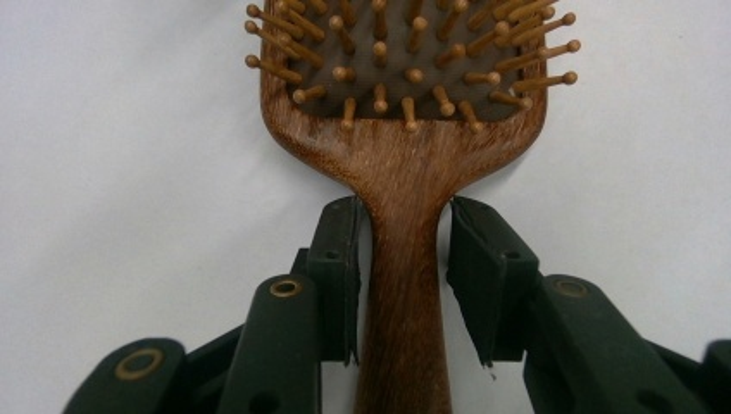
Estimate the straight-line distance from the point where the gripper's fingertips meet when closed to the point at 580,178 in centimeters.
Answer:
5.9

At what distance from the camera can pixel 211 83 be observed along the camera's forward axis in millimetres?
120

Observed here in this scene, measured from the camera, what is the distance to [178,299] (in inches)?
4.24

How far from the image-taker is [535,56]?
0.274ft

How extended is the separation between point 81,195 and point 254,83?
6.3cm

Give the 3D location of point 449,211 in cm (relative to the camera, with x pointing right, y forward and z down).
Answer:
(2.2, 9.8, 0.1)

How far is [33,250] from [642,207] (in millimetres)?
184

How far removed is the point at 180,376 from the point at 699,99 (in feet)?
0.53

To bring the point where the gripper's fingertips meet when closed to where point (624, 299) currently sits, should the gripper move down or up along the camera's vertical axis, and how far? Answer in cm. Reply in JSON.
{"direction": "down", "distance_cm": 2.0}

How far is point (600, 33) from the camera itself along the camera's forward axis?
0.410 ft

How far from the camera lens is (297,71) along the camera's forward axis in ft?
0.30

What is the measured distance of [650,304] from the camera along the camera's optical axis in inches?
4.30

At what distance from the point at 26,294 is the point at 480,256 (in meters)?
0.13

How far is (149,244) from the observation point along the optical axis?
0.11m

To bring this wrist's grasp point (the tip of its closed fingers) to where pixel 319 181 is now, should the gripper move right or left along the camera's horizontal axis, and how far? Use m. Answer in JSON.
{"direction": "left", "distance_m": 0.024}

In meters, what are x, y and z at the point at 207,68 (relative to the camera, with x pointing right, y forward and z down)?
(-0.051, 0.121, -0.045)

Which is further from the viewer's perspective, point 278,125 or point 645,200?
point 645,200

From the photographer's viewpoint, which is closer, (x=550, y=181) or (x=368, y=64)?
(x=368, y=64)

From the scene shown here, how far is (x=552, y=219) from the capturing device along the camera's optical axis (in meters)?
0.11

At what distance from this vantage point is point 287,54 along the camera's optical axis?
8.7cm

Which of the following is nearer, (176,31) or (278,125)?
(278,125)

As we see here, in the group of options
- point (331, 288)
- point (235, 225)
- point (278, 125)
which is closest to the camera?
point (331, 288)

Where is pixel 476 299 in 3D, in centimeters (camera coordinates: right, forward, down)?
(2.3, 7.7, 1.9)

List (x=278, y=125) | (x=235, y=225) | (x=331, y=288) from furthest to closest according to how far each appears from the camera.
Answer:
(x=235, y=225)
(x=278, y=125)
(x=331, y=288)

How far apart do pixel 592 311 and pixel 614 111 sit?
8.8cm

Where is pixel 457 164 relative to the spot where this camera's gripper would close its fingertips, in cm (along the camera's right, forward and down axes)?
(1.2, -2.4, -1.8)
